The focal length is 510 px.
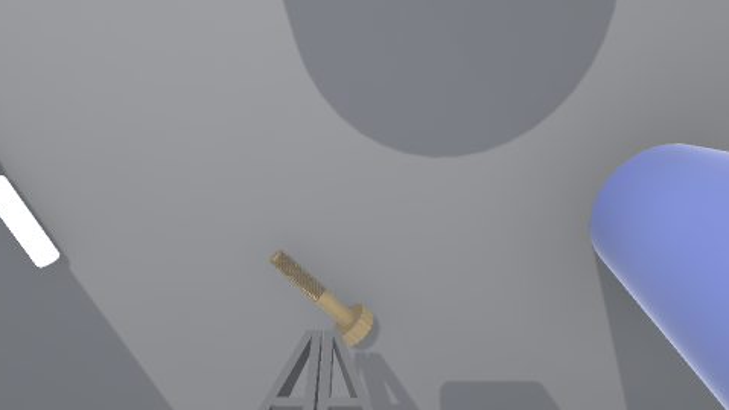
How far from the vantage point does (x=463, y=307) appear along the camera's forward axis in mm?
189

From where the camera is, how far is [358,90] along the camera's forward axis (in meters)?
0.158

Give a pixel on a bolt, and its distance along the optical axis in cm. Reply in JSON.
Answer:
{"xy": [347, 319], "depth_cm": 17.5}

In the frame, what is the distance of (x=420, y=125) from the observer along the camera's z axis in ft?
0.538

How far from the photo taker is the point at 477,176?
17.1 centimetres

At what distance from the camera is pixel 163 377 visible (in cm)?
18.8

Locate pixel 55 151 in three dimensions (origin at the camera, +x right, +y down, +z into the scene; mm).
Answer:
(-96, -16, 157)

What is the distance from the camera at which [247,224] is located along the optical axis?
17.0cm

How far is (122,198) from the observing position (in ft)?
0.536

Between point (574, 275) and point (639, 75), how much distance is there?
7.1 cm

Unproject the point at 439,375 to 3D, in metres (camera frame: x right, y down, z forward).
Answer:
(0.029, 0.067, 0.199)

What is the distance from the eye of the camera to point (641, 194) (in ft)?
0.508

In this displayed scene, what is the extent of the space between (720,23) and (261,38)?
14.0 cm
